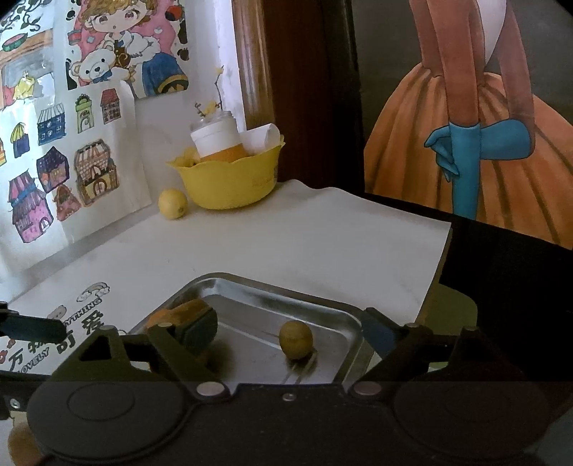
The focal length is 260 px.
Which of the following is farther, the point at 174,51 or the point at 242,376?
the point at 174,51

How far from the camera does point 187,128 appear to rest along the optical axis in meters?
0.492

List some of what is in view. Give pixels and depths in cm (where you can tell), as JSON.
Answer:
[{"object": "tray", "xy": [287, 292], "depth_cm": 24.3}, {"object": "yellow bowl", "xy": [229, 183], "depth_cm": 40.6}, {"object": "orange fruit", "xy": [179, 312]}, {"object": "small yellow-green fruit", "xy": [295, 339], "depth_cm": 18.6}, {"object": "lemon", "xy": [173, 204], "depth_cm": 43.8}]

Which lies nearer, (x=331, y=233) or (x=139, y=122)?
(x=331, y=233)

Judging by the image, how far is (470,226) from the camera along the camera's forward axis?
533 millimetres

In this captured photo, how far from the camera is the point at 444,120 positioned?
18.22 inches

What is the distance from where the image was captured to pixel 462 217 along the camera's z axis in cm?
53.9

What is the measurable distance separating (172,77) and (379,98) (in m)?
0.456

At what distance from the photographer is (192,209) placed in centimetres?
48.8

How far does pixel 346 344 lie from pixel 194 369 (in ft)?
0.512

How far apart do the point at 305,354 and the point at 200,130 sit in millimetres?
379

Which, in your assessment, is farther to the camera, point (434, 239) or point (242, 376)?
point (434, 239)

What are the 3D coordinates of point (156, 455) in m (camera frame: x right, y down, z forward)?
(-0.022, 0.035, 0.031)

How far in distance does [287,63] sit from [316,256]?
428 mm

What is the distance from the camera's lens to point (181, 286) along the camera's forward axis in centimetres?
29.6

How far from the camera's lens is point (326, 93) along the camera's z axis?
0.602 m

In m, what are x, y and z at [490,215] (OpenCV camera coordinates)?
(0.465, -0.072, 0.487)

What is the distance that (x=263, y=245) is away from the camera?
1.159 ft
